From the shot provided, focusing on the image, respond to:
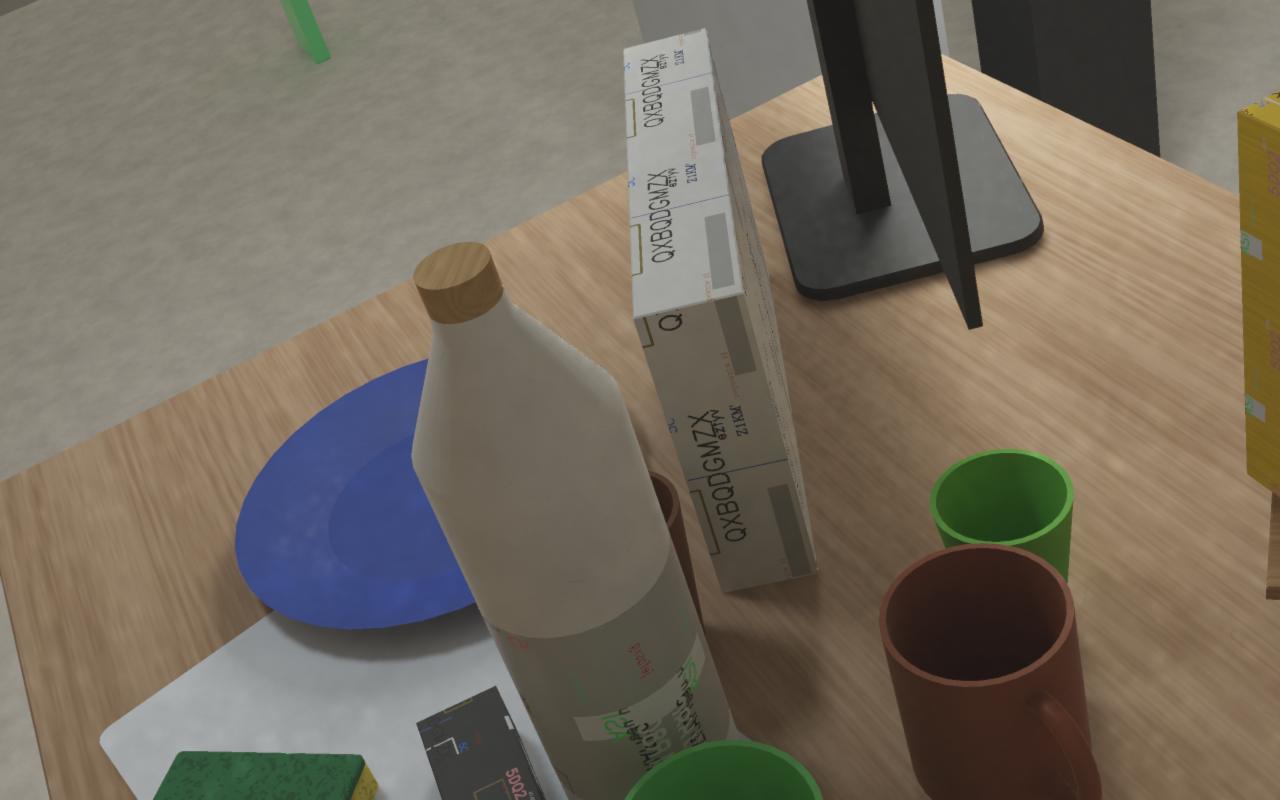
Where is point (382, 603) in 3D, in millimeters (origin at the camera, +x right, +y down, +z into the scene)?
(-149, 118, 889)

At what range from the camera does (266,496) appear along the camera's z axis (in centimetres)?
98.9

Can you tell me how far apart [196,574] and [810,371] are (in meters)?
0.411

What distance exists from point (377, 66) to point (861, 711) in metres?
3.128

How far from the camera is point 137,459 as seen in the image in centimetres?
109.7

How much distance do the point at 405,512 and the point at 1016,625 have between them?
40.8cm

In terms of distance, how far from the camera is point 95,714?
35.39 inches

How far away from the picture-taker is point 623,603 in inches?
24.64

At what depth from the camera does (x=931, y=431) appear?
0.901 metres

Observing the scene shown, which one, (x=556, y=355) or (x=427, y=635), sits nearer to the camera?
(x=556, y=355)

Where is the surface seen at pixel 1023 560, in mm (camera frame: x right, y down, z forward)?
(170, 71, 681)

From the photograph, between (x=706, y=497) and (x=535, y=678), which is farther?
(x=706, y=497)

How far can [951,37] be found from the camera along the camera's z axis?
3.016m

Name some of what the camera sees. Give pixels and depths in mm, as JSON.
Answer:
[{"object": "bottle", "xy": [559, 535], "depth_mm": 594}, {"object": "box", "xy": [711, 316], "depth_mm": 729}]

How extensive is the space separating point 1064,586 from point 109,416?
2.363 m

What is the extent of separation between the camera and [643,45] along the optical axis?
0.959 meters

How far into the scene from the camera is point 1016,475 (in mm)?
763

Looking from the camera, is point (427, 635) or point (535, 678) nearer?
point (535, 678)
